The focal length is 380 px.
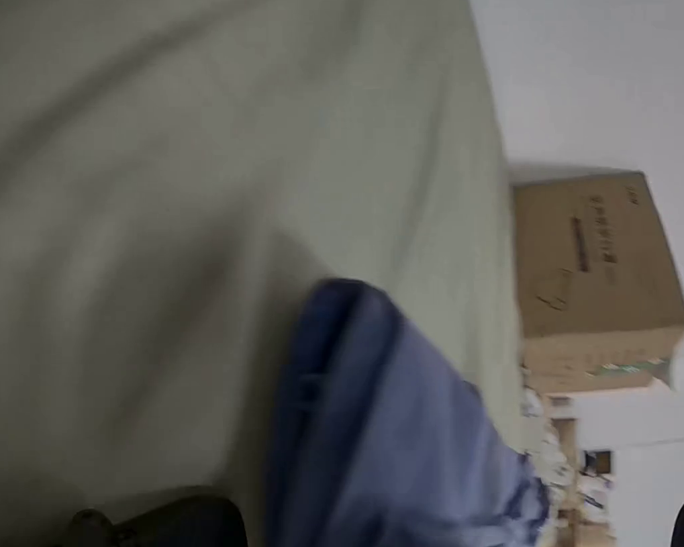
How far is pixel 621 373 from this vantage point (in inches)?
38.87

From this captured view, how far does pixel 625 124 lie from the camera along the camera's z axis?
886mm

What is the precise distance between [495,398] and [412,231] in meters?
0.35

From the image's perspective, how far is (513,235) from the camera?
3.429ft

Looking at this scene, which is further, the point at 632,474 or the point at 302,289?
the point at 632,474

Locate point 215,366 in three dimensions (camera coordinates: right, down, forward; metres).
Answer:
(-0.033, 0.022, 0.094)

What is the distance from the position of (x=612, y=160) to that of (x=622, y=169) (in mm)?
61

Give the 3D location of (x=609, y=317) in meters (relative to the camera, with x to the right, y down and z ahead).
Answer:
(0.690, 0.104, 0.816)

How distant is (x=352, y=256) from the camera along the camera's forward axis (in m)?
0.16

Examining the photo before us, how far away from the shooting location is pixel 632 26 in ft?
2.12

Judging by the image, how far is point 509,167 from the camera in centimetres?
117.6

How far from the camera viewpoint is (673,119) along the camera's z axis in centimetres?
79.6

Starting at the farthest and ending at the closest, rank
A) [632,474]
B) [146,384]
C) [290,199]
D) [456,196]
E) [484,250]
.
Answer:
[632,474] → [484,250] → [456,196] → [290,199] → [146,384]

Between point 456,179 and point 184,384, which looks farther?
point 456,179

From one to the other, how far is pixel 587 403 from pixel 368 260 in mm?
3465

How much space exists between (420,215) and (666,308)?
3.075 feet

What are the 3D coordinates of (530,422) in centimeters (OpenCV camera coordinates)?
(51.3, 41.9, 91.4)

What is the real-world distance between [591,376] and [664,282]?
1.410 feet

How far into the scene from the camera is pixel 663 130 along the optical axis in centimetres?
84.2

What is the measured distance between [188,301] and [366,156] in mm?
119

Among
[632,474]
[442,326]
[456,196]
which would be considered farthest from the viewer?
[632,474]

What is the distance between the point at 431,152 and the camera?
286 mm

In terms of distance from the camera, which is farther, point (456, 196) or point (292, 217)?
point (456, 196)
